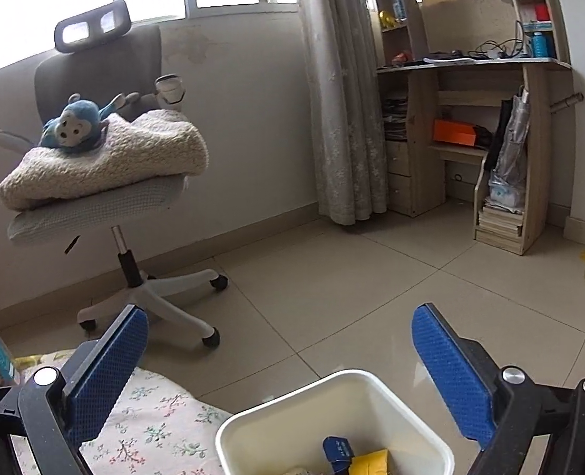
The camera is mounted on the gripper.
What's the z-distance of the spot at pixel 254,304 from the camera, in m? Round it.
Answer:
About 1.06 m.
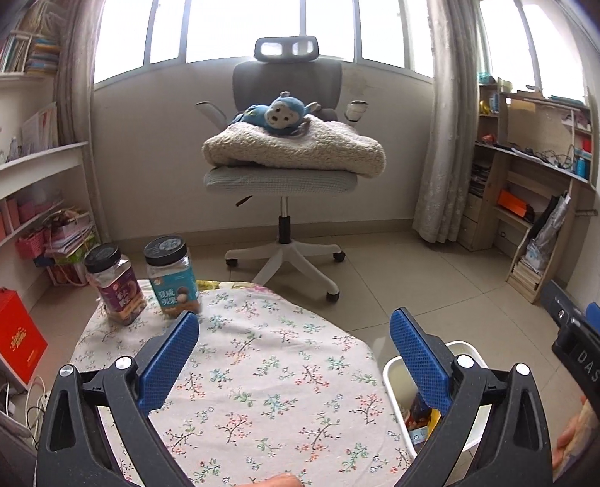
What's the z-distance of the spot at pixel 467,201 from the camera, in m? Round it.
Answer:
About 1.25 m.
